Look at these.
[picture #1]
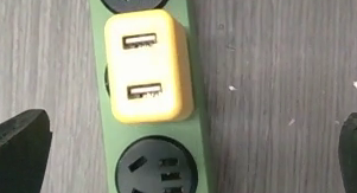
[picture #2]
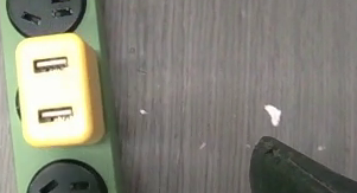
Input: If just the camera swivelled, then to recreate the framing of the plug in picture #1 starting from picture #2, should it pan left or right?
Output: left
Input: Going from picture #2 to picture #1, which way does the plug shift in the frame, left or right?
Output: right
